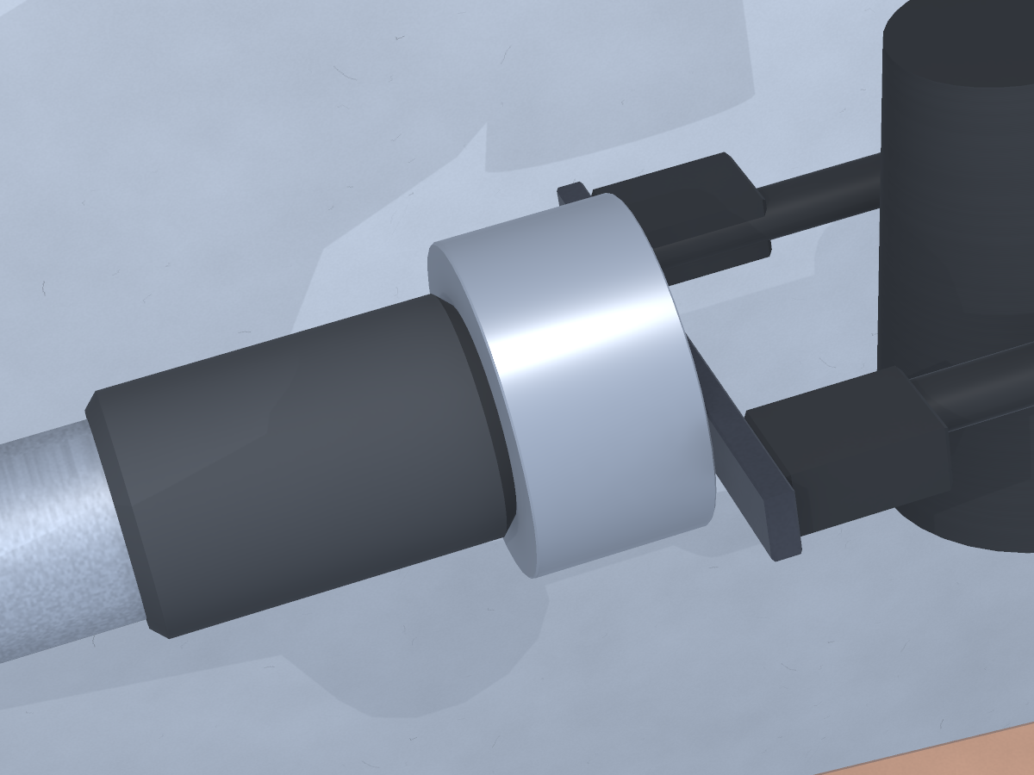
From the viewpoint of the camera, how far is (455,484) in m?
0.551

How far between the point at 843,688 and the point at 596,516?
520mm

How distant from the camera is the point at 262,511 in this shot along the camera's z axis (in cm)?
54.4

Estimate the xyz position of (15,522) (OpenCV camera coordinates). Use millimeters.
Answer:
(-93, 25, 542)

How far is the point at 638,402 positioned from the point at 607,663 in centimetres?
46.8

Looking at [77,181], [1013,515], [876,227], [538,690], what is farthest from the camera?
[538,690]

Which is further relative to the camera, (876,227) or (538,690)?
(538,690)

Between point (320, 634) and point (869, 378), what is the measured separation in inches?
16.75

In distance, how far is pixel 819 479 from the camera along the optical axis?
20.92 inches

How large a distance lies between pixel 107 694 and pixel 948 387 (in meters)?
0.454

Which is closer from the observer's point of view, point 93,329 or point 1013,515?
point 1013,515

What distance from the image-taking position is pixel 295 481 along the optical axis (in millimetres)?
544

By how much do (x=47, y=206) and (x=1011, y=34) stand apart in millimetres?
316

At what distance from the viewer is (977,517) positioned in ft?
1.947

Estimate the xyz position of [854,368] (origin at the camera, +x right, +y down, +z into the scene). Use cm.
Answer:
(10.8, -0.6, 93.3)

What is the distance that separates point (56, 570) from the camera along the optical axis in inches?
21.36

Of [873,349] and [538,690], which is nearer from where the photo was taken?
[873,349]

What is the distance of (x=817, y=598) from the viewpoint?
3.324ft

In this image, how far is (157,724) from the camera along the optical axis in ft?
3.133

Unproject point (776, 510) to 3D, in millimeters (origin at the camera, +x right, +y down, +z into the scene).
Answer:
(47, 22, 526)

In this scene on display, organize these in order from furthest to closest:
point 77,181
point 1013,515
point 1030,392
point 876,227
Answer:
point 876,227, point 77,181, point 1013,515, point 1030,392

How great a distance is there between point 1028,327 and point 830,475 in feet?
0.207

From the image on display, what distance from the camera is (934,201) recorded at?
1.852ft
